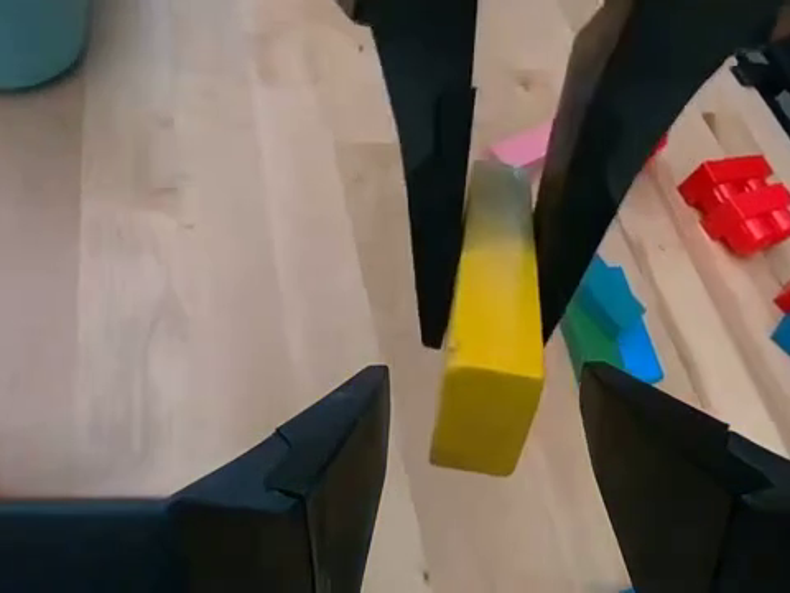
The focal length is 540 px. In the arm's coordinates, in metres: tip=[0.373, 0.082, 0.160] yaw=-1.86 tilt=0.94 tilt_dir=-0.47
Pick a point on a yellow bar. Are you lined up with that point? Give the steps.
Yellow bar: at (494, 351)
Where the gripper would land if lowered straight down: (488, 394)
Gap right in the image ≈ -0.009 m
Gap up in the image ≈ -0.006 m, ignoring height (the point only appears above the landing spot because of the viewpoint)
Image right, in the arm's axes = (cos(yaw), sin(yaw)) = (cos(-1.86), sin(-1.86)) = (-0.285, -0.958)
Image up, in the arm's axes = (-sin(yaw), cos(yaw)) = (0.958, -0.285)
Move = gap right × image right + gap up × image up = -0.009 × (-0.285, -0.958) + (-0.006) × (0.958, -0.285) = (-0.003, 0.010) m
Goal = tip + move = (0.373, 0.082) + (-0.003, 0.010) = (0.370, 0.092) m
Length of the move = √((-0.003)² + 0.010²) = 0.010 m
Lined up (within 0.02 m)? 0.010 < 0.02, so yes
